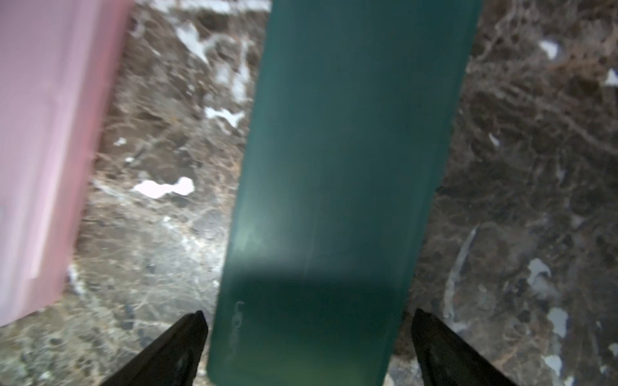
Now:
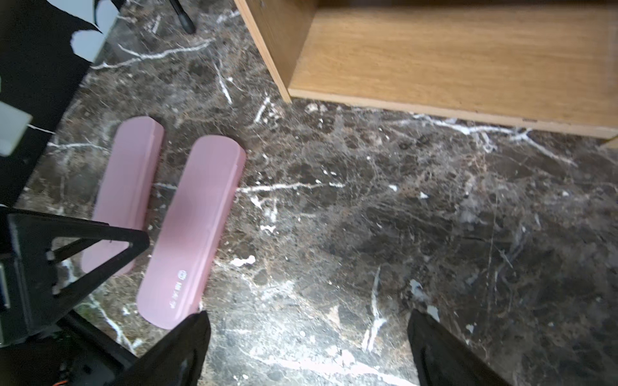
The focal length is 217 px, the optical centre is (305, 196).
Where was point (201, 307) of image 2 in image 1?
[74, 276]
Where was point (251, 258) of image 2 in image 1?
[184, 183]
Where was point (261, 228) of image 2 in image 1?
[207, 113]
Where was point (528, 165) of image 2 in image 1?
out of view
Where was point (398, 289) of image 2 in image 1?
[503, 275]
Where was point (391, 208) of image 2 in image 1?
[533, 103]
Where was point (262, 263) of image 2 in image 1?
[212, 197]
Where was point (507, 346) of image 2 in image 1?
out of view
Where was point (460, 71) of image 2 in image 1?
out of view
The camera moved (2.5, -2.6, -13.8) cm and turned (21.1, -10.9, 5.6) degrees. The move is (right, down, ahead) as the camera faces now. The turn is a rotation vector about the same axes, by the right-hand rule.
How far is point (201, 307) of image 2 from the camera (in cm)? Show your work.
In image 1: (74, 276)
Lens distortion: small, but non-square pixels can throw off triangulation
Depth by eye ≈ 25.0 cm
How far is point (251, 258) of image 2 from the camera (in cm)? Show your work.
In image 1: (184, 183)
Lens distortion: small
Without the rotation = (184, 183) rotated by (-21.1, 10.9, -5.6) degrees = (232, 273)
Parallax in x = 232 − 251 = -19 px
Pixels from centre = 232 − 305 = -73 px
Depth = (focal length × move right − pixels from centre × move ahead) ÷ parallax = (217 × 2.5 − (-73) × (-13.8)) ÷ (-19) = (542.5 − 1007.4) ÷ (-19) = -464.9 ÷ (-19) = 24.5 cm
